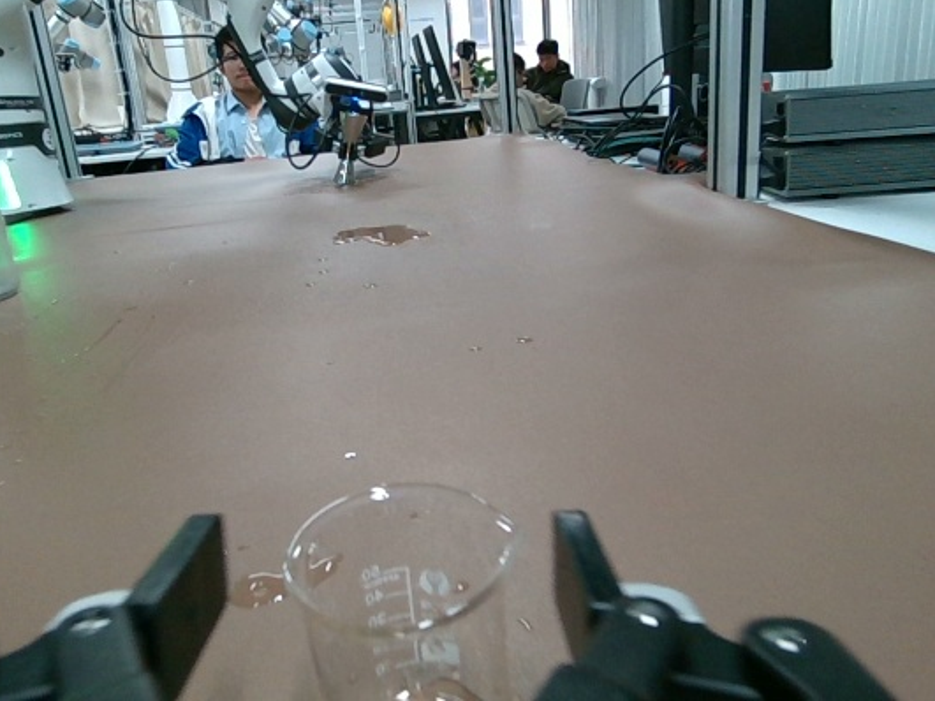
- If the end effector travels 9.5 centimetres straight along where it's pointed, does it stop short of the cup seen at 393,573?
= No.
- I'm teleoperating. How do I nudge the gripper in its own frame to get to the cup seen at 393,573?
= Left 0.3 centimetres, then down 4.3 centimetres, then forward 5.6 centimetres.
